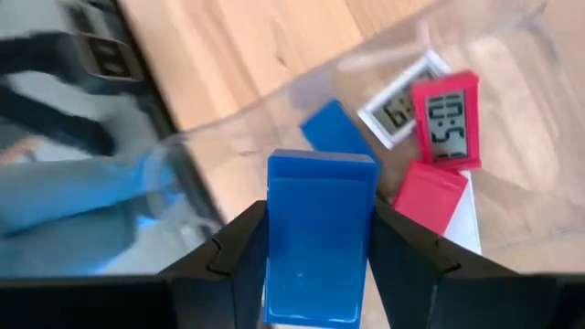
> what depth is the blue block near <319, 239> at
A rough figure will do.
4 inches
> what depth is the red block near <430, 197> at
A rough figure will do.
7 inches
> what depth is the red clock near <446, 119> at
A rough figure will do.
7 inches
> what depth is the spot at <357, 26> at
A rough figure will do.
9 inches
